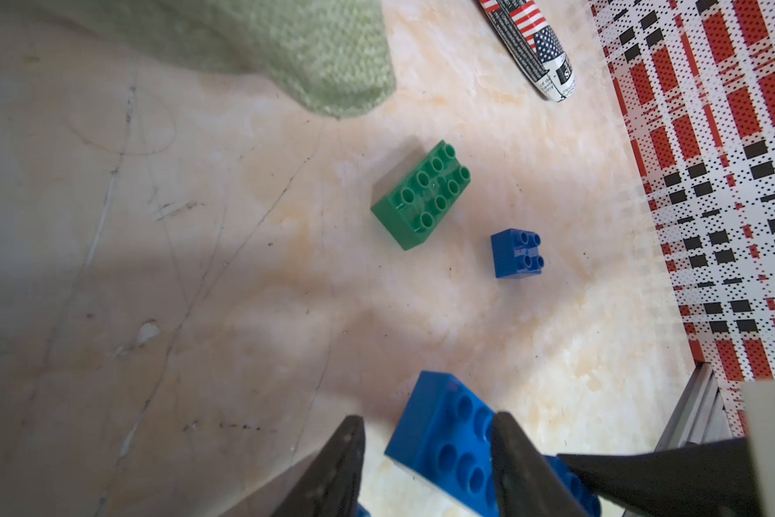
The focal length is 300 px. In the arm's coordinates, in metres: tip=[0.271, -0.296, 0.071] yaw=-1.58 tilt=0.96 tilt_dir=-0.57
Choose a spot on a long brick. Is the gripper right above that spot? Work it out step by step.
Long brick: pixel (448, 439)
Where the gripper would land: (415, 426)
Gap right in the image: about 0.012 m
Gap up in the image: about -0.005 m
Image right, in the arm's axes = (cos(yaw), sin(yaw)) = (cos(-1.58), sin(-1.58)) = (-0.009, -1.000)
Image up, in the arm's axes = (-sin(yaw), cos(yaw)) = (1.000, -0.009)
Move = gap right * image right + gap up * image up = 0.012 * (-0.009, -1.000) + (-0.005) * (1.000, -0.009) = (-0.005, -0.012) m
Goal = tip + move = (0.271, -0.296) + (-0.005, -0.012) = (0.266, -0.308) m
Distance to move = sqrt((-0.005)^2 + (-0.012)^2) = 0.013 m
Lined up (within 0.02 m)? 0.013 < 0.02, so yes
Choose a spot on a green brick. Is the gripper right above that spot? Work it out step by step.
Green brick: pixel (423, 194)
Where the gripper would land: (415, 426)
Gap right in the image: about 0.028 m
Gap up in the image: about 0.105 m
Image right, in the arm's axes = (cos(yaw), sin(yaw)) = (cos(-1.58), sin(-1.58)) = (-0.009, -1.000)
Image up, in the arm's axes = (-sin(yaw), cos(yaw)) = (1.000, -0.009)
Move = gap right * image right + gap up * image up = 0.028 * (-0.009, -1.000) + 0.105 * (1.000, -0.009) = (0.105, -0.029) m
Goal = tip + move = (0.271, -0.296) + (0.105, -0.029) = (0.376, -0.325) m
Distance to move = sqrt(0.105^2 + (-0.029)^2) = 0.109 m
Lined up (within 0.02 m)? 0.109 >= 0.02, so no
